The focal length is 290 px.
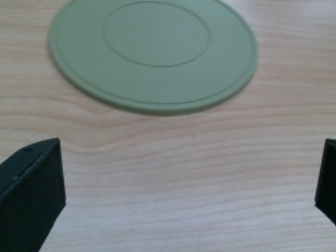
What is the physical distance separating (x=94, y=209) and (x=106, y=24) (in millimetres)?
147

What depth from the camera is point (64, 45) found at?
0.205m

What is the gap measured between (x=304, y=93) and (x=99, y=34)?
15.5 centimetres

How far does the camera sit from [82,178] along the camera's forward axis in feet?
0.494

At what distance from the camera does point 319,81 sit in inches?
8.62

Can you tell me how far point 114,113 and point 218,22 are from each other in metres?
0.127

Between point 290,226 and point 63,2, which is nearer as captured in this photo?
point 290,226

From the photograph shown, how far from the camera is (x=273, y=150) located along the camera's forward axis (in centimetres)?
17.5

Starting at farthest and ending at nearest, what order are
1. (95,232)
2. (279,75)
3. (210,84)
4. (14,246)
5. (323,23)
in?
(323,23), (279,75), (210,84), (95,232), (14,246)

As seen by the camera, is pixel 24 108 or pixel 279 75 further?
pixel 279 75

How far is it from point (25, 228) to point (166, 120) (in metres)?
0.120

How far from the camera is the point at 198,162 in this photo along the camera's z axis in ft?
0.539

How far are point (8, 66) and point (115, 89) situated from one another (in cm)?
7.6

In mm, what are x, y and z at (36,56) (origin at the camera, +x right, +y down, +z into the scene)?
(-91, -48, 202)

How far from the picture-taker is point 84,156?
0.521 feet

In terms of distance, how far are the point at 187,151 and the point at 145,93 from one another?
4.8 cm

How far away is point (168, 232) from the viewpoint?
0.455 ft

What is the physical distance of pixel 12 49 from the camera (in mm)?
204

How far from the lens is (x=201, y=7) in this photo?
0.256 meters

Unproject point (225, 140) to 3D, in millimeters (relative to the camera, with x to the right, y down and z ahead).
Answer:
(35, 9, 176)

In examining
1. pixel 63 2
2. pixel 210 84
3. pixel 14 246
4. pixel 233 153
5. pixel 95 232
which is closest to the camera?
pixel 14 246

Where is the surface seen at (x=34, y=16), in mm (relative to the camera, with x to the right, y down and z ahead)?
(-105, -86, 229)

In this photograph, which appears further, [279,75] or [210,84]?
[279,75]
